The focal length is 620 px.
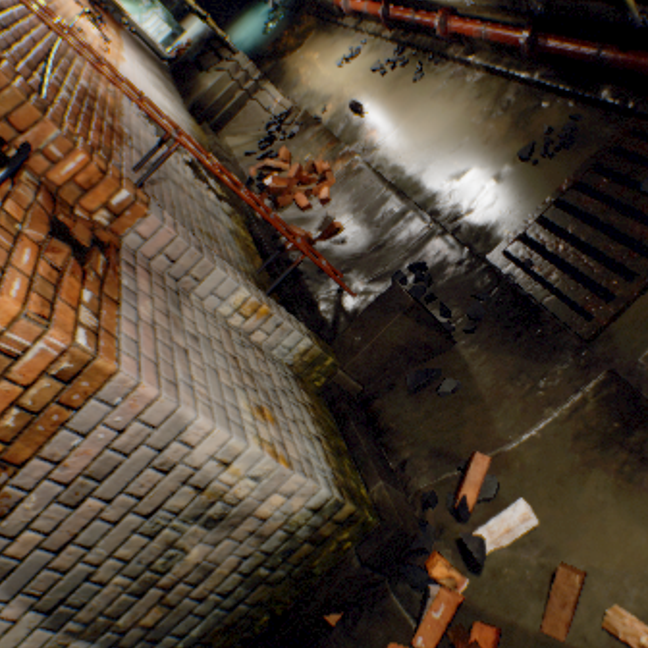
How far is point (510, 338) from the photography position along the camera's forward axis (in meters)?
4.08

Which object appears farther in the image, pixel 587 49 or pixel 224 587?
pixel 587 49

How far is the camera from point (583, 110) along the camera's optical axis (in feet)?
17.0

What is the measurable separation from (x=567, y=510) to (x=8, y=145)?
318 centimetres

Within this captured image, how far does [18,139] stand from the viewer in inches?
126

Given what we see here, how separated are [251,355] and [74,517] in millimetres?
1336

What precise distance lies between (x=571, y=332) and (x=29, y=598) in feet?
10.7

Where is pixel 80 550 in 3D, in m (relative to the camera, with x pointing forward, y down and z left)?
(2.77, 0.95, 0.99)

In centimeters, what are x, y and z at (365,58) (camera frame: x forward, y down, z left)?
(994, -422, -73)

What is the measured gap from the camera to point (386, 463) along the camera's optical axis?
12.1ft

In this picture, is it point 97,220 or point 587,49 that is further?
point 587,49

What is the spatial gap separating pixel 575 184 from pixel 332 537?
3316 mm

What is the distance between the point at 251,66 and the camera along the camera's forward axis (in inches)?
439

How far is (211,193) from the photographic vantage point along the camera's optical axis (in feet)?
22.3

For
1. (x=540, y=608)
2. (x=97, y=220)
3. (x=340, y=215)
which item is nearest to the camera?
(x=540, y=608)

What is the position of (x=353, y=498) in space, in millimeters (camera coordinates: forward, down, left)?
(3185, 903, -173)

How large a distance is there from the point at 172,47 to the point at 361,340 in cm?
1662

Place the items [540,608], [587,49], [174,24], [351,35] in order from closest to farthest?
1. [540,608]
2. [587,49]
3. [351,35]
4. [174,24]

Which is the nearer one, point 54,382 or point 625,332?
point 54,382

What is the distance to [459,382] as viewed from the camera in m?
4.01

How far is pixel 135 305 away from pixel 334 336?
87.3 inches

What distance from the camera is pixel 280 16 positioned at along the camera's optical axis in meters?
16.1

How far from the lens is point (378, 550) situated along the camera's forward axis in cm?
314
